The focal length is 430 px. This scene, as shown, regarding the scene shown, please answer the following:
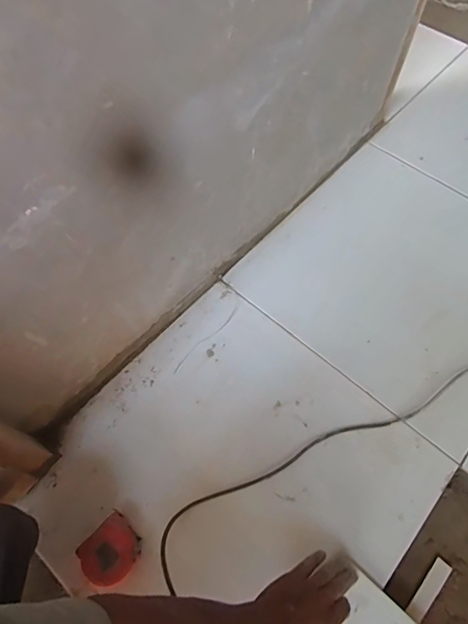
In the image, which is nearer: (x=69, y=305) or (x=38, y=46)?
(x=38, y=46)

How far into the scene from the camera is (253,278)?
0.814m

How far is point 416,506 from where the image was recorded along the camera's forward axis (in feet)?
2.068

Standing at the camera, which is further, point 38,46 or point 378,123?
point 378,123

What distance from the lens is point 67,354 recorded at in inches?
22.73

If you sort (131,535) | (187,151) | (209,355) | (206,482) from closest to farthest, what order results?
(187,151) → (131,535) → (206,482) → (209,355)

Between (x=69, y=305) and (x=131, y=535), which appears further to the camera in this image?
(x=131, y=535)

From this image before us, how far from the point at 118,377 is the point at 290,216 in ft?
1.561

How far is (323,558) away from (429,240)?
606 mm

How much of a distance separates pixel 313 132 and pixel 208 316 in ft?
1.214

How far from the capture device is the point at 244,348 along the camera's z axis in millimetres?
745

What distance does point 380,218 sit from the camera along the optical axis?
0.872 m

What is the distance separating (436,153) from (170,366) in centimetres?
77.5

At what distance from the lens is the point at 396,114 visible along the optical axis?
1.036 m

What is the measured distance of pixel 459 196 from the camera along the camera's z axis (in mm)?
882

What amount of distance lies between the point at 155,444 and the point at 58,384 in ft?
0.583

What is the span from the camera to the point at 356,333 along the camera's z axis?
767 millimetres

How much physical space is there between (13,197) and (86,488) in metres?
0.453

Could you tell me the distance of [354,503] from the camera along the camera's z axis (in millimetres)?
633

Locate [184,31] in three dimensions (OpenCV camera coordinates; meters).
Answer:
(-0.045, -0.258, 0.395)

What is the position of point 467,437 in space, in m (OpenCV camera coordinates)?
(0.368, 0.199, 0.675)

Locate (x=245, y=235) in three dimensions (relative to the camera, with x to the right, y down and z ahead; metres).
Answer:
(0.022, -0.140, 0.784)

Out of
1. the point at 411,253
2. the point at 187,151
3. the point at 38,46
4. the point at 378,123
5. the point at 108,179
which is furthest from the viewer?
the point at 378,123
